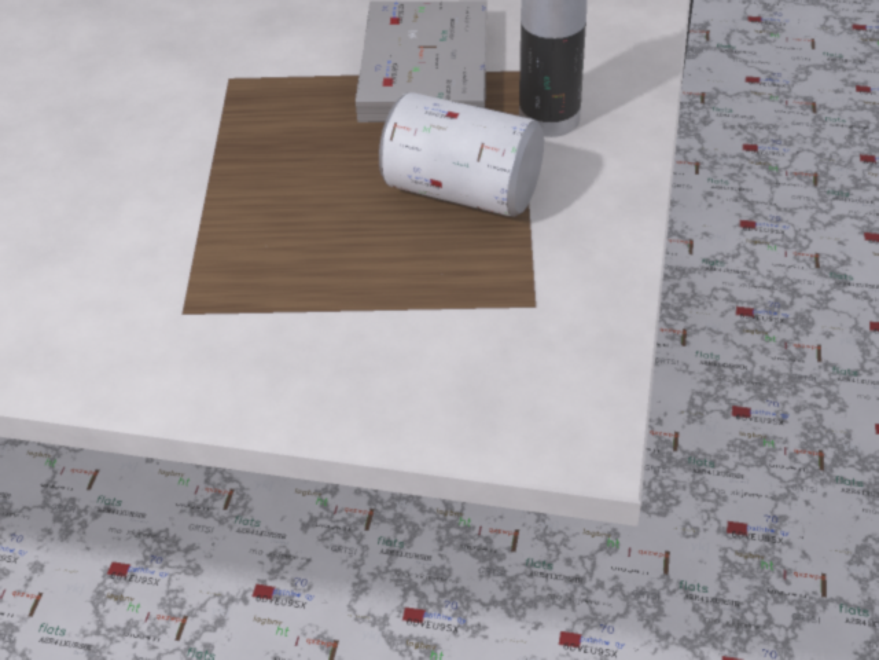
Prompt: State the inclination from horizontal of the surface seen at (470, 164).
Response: About 57 deg.

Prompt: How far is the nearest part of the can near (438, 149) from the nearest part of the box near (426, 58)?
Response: About 35 mm.

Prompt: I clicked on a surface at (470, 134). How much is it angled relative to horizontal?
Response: About 23 deg.

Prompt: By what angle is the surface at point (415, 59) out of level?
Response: About 0 deg.

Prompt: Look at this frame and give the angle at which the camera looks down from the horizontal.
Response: About 48 deg.

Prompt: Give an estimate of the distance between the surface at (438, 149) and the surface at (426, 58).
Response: About 173 mm.

